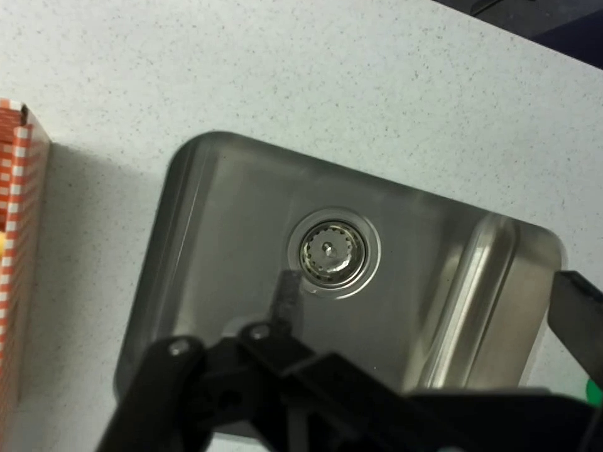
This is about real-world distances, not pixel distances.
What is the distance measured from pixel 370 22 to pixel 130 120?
208 millimetres

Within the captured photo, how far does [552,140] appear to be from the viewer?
0.41 metres

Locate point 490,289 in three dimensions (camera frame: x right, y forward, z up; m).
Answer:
(0.232, 0.549, -0.077)

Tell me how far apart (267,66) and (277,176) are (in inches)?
7.18

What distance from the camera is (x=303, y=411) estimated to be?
0.309ft

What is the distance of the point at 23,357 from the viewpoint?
0.39 meters

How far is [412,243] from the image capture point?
0.58 meters

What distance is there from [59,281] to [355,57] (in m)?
0.30

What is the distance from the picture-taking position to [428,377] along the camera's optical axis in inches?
23.47

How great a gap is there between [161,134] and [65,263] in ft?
0.43

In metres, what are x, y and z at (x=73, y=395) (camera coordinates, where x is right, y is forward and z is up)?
(-0.191, 0.404, -0.143)

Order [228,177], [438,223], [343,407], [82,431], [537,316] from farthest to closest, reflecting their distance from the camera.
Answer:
1. [438,223]
2. [228,177]
3. [537,316]
4. [82,431]
5. [343,407]

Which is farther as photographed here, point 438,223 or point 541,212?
point 438,223

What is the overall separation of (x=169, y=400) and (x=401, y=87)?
1.154 ft

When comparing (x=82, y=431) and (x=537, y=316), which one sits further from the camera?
(x=537, y=316)

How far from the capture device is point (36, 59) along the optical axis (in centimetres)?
35.6

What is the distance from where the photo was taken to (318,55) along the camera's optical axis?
14.85 inches

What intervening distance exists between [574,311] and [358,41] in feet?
0.99

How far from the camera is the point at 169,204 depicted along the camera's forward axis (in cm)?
40.2

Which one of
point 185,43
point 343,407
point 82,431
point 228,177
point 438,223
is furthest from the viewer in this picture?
point 438,223

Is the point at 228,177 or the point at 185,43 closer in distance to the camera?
the point at 185,43

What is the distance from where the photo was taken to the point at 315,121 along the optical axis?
15.22 inches

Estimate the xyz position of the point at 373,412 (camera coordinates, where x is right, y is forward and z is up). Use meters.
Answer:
(0.013, 0.081, -0.033)
